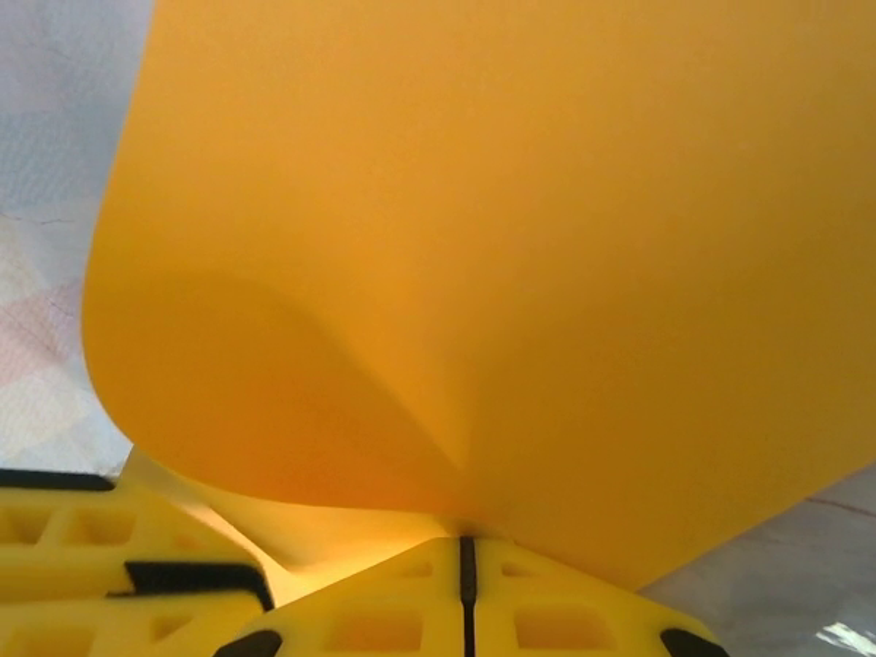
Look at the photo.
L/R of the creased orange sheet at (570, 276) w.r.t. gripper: right
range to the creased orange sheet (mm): 62
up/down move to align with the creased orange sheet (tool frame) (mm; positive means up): 52
